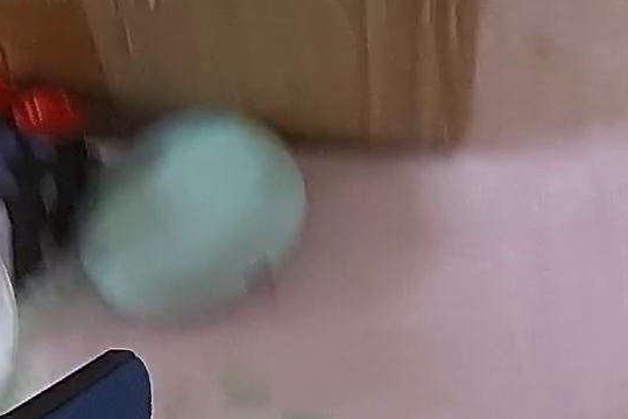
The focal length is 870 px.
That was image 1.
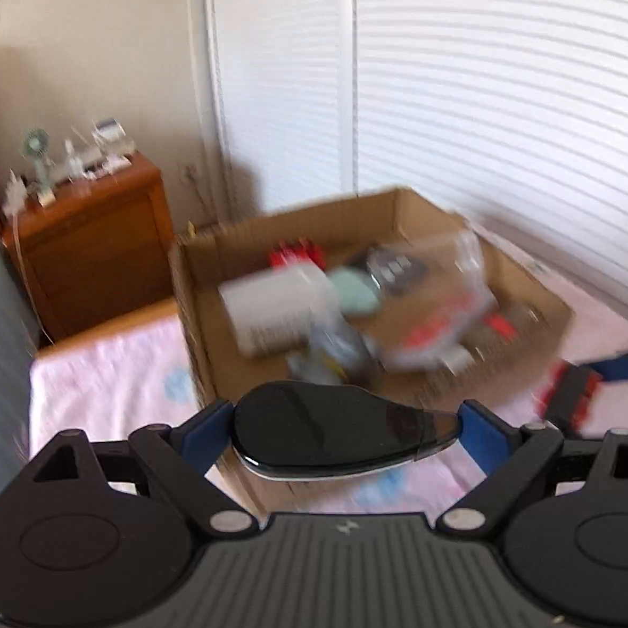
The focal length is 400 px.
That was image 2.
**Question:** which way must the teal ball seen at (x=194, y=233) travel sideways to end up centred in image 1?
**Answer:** right

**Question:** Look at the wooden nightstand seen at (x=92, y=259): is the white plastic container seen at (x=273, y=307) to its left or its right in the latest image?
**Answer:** right

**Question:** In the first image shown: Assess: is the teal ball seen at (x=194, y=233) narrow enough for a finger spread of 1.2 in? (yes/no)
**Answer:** no

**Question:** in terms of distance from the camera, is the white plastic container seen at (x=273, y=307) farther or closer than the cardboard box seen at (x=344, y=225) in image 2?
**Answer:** closer

